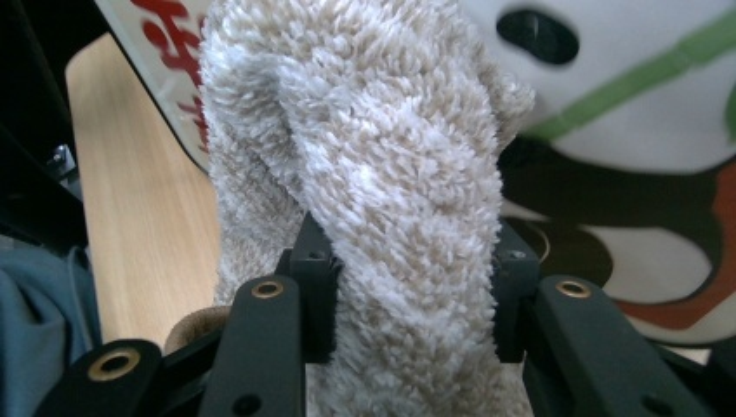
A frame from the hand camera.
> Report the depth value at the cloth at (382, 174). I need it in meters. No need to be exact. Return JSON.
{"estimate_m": 0.08}
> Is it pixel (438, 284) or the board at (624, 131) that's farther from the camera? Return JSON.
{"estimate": "board at (624, 131)"}
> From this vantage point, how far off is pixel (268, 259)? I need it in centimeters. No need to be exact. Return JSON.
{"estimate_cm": 13}
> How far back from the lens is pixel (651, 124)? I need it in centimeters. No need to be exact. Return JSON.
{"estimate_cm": 10}
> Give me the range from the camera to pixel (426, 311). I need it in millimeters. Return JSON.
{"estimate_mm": 74}
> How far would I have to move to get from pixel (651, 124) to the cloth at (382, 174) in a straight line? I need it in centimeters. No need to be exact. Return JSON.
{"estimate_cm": 8}
